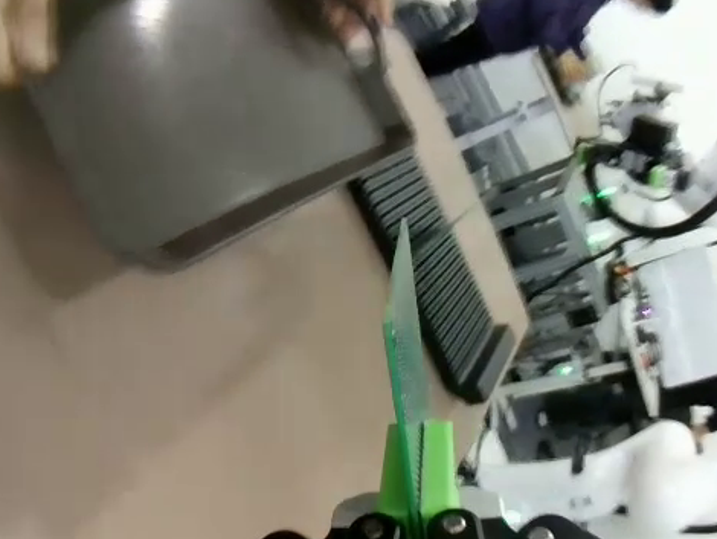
**Question:** So which is further, point (525,222) or point (258,414)? Return JSON.
**Answer:** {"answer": "point (525,222)"}

**Question:** Point (31,168) is how far from the camera? Measure in centimetres. Return JSON.
**Answer:** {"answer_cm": 34.2}

**Question:** How much distance separates the camera from point (443,211)? Measure in centimetres. Return JSON.
**Answer:** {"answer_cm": 80.7}

**Question:** Work out which of point (342,222) and point (156,129) is closer to the camera. Return JSON.
**Answer:** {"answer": "point (156,129)"}

**Question:** distance from point (342,222) to point (443,211)? Measure in centimetres. Return JSON.
**Answer:** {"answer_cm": 23.0}

